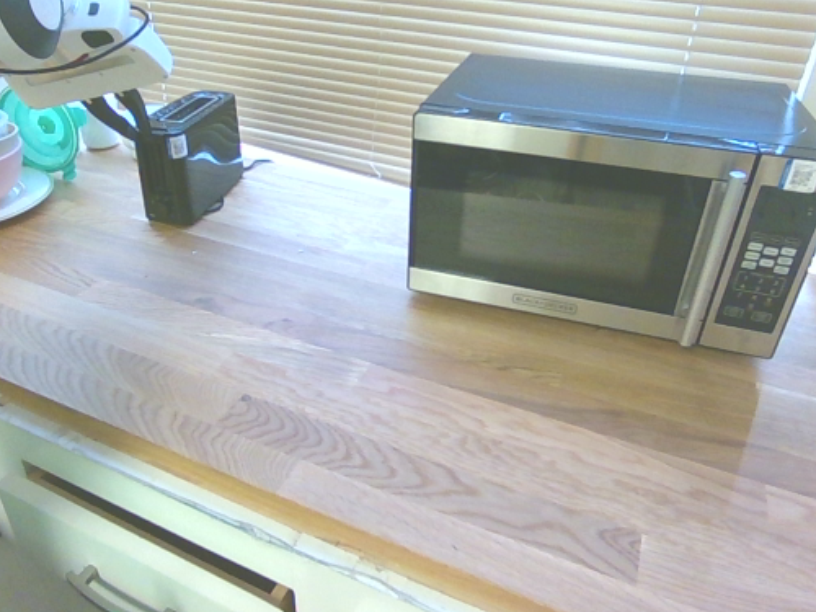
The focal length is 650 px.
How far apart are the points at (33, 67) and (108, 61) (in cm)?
8.7
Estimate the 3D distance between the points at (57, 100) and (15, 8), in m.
0.24
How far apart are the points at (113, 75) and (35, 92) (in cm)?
10.3
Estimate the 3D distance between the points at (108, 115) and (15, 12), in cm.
26.5
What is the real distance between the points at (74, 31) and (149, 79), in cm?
10.4
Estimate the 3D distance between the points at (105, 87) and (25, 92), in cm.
9.7
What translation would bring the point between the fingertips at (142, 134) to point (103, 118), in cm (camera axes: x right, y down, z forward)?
-3.4, -1.3, -4.9
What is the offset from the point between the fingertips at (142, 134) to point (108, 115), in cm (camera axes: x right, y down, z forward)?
-2.5, -1.6, -5.3
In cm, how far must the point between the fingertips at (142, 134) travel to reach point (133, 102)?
7.6
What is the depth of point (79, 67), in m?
0.77
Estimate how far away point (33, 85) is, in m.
0.79
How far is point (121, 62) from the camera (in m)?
0.77
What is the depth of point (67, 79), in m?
0.78
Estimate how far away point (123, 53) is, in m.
0.76
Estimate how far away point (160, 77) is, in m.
0.79
